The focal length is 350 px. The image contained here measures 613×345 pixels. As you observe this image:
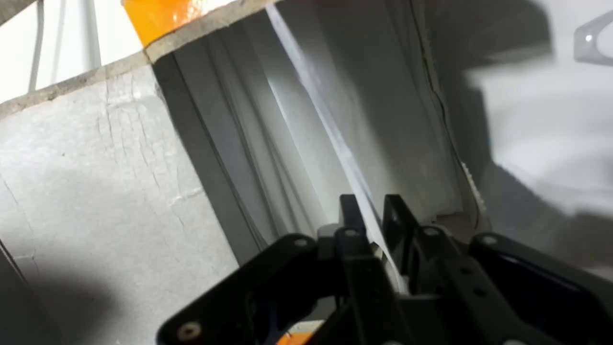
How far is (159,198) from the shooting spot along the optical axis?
6.37 inches

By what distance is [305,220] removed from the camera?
0.712 ft

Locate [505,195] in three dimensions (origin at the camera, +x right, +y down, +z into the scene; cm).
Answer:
(14.1, 1.4, 25.3)

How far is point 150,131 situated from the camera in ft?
0.500

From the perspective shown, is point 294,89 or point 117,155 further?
point 294,89

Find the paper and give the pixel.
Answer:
[342, 143]

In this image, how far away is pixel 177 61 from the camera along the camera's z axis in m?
0.162

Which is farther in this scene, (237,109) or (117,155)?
(237,109)

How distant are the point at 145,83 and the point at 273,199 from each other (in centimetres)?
9.0

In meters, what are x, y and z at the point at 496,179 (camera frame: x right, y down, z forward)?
(0.134, 0.003, 0.251)

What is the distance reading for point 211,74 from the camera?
178 millimetres

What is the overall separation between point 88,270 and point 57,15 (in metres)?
0.264

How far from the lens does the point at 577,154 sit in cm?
23.3

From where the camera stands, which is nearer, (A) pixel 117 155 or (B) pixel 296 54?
(B) pixel 296 54

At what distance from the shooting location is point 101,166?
15.9 centimetres

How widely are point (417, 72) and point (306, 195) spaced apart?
0.342ft

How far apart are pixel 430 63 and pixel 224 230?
155mm

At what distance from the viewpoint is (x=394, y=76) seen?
0.744 ft
